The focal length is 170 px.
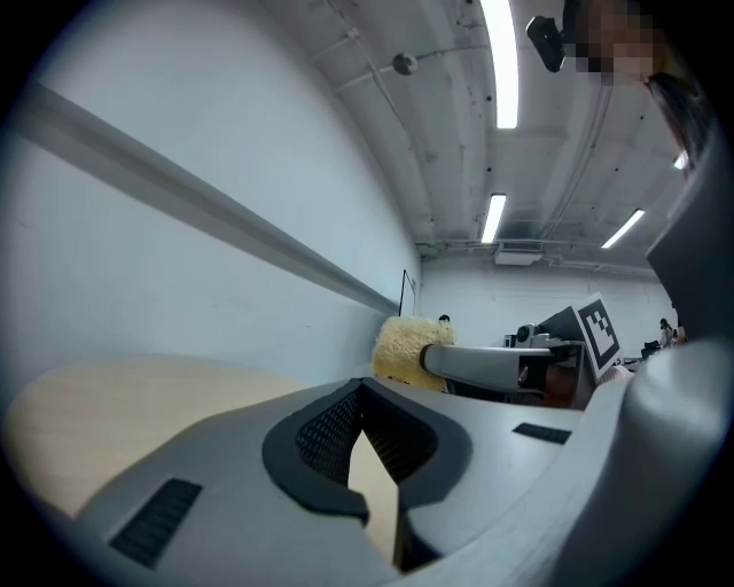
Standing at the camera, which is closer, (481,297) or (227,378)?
(227,378)

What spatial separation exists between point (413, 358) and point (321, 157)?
1.341 metres

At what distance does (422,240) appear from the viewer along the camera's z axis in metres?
3.099

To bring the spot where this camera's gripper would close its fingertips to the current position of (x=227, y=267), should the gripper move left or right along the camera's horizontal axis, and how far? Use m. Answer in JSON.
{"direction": "left", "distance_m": 0.669}

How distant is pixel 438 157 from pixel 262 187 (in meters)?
2.078

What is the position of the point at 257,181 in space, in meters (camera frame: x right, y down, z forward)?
(-0.502, -0.513, 0.650)

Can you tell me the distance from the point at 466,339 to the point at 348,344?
2.548 metres

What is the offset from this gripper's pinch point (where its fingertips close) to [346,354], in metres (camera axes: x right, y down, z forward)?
(-0.188, 0.570, 1.526)

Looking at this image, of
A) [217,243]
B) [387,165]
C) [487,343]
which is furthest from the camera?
[487,343]

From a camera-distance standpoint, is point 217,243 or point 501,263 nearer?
point 217,243

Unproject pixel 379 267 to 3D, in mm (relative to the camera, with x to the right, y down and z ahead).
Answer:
(147, -255, 1830)

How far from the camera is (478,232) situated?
107.35 inches

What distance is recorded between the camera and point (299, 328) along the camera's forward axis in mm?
1126

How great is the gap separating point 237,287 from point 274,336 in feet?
1.206

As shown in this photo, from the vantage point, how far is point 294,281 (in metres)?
1.070

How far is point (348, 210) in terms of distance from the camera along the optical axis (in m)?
1.306

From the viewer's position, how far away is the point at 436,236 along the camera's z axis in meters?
3.065

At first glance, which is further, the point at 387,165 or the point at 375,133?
the point at 387,165

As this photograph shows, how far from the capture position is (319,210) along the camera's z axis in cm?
103.3

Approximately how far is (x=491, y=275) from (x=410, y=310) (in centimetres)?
229.3

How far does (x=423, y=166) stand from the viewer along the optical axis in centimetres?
188.1

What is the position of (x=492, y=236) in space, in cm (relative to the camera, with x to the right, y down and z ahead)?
(191.3, -82.5, 219.9)

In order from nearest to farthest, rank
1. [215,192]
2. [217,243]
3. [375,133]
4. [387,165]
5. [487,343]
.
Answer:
[215,192]
[217,243]
[375,133]
[387,165]
[487,343]

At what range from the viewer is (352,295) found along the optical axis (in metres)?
1.675

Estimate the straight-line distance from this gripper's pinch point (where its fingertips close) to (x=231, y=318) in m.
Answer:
0.913

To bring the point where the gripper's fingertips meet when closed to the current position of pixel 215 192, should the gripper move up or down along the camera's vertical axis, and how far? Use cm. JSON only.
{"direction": "up", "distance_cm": 45.8}

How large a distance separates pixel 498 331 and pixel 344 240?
3.301 m
